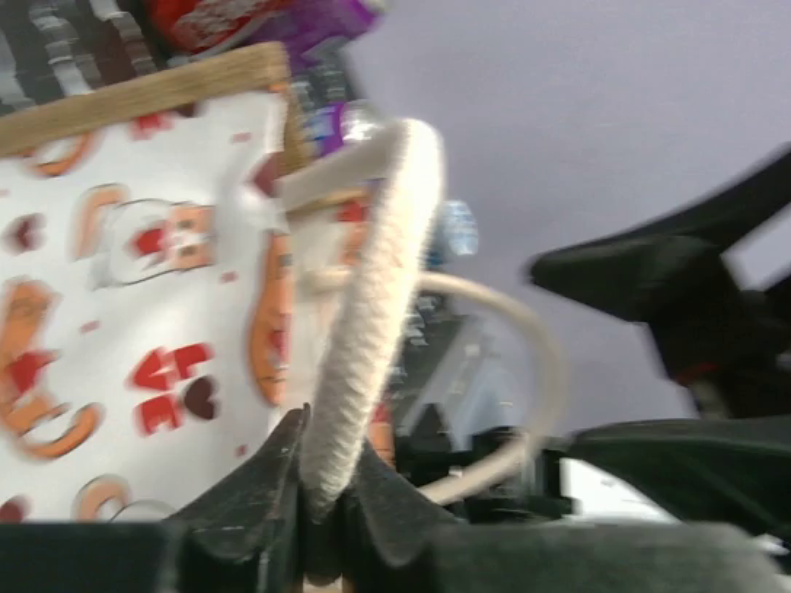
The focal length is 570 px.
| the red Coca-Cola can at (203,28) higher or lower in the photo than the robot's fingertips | higher |
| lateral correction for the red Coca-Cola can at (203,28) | left: 3.3 inches |
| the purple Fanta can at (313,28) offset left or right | left: 0.5 inches |
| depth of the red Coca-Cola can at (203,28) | 15.1 inches |
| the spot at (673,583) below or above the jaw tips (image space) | below |
